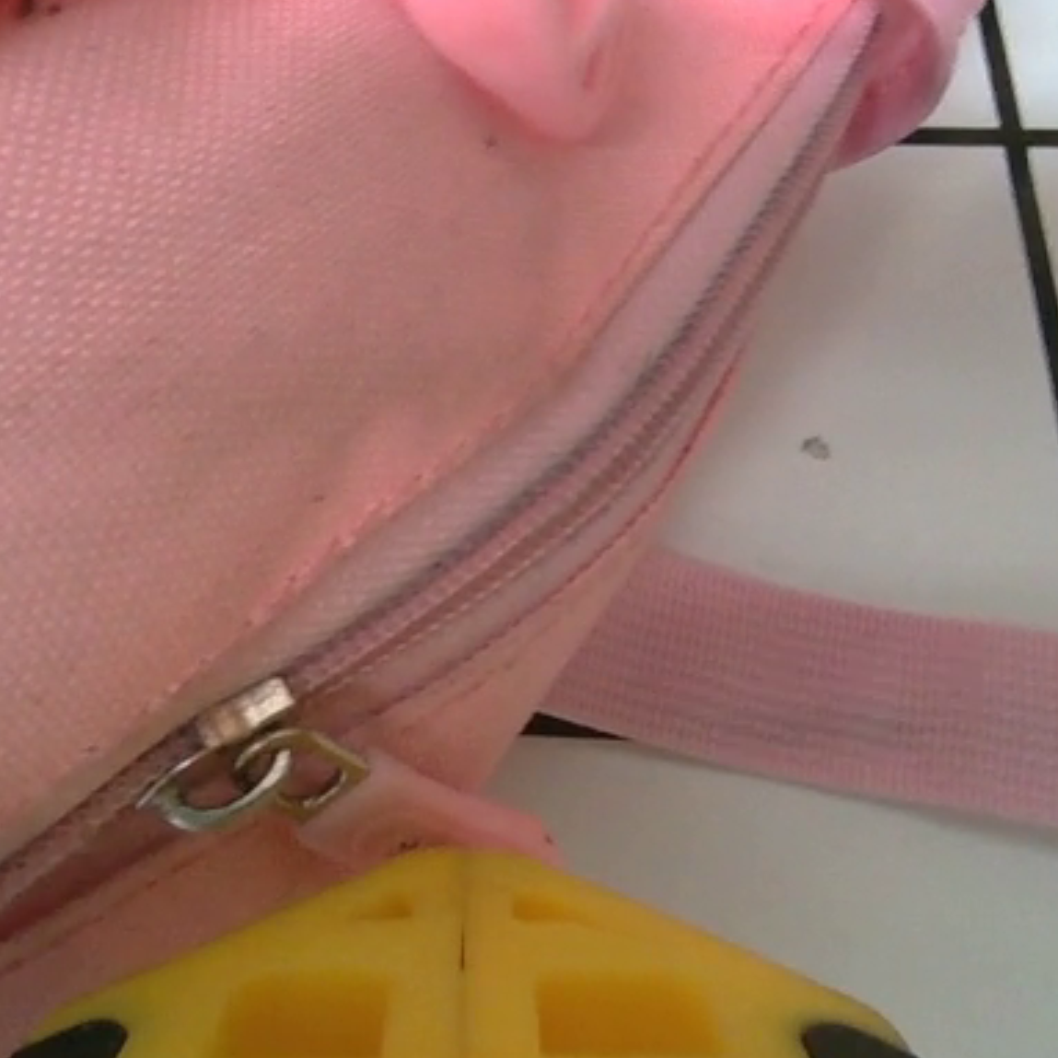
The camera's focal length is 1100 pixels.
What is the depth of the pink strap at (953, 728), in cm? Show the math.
True span ≈ 2.5 cm
Opposite edges: (939, 804), (975, 623)
Span in the image = √((975 - 939)² + (804 - 623)²) = 185 px
Depth = focal length · true span / span in the image = 1100 · 2.5 / 185 = 14.9 cm
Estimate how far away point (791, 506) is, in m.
0.153
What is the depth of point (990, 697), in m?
0.141
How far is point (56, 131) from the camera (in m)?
0.064
